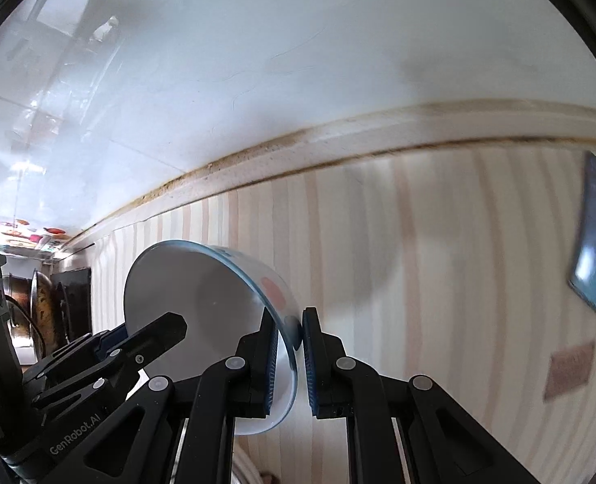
Pixel (x=376, y=424) sits 4.6 cm from the camera.
The camera sees pixel (x=309, y=430) at a depth of 18.5 cm.
The vector from pixel (x=376, y=424) to pixel (x=309, y=430) has a length of 19.2 cm.
Pixel (x=310, y=70) has a depth from the camera of 13.0 cm.
Pixel (x=117, y=182) appears at a camera distance of 23.8 cm.
From the camera's viewpoint, the closer of pixel (x=242, y=170) and pixel (x=409, y=224) is pixel (x=409, y=224).
From the lens, pixel (x=175, y=326) is about 12.7 cm away.
The segment joining pixel (x=409, y=224) and pixel (x=310, y=70) has a length of 13.2 cm.
